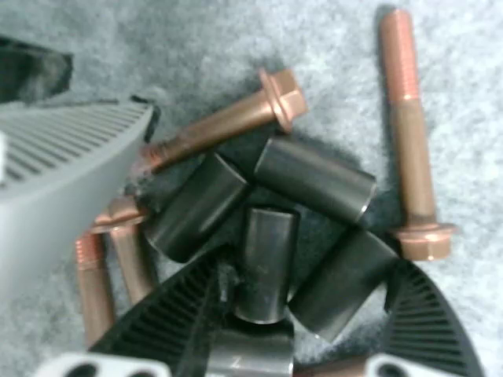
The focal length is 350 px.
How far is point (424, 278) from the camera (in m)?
0.10
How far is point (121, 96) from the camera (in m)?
0.13
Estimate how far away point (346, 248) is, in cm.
11.4
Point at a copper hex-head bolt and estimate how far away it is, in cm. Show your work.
Pixel: (425, 239)
Edges: (380, 22), (430, 259)
Apparent span = sqrt((430 - 380)**2 + (259 - 22)**2) = 242 px
Physical span ~ 7.9 cm
Distance from the camera = focal length * physical span / apparent span = 350 * 7.9 / 242 = 11.4 cm
